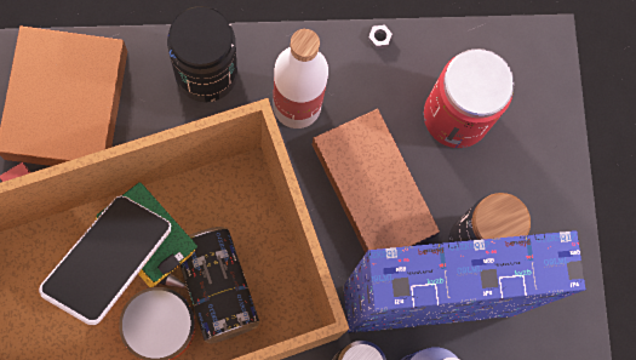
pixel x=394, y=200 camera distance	126 centimetres
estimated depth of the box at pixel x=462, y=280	98 centimetres
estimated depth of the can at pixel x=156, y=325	121 centimetres
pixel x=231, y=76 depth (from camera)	127 centimetres
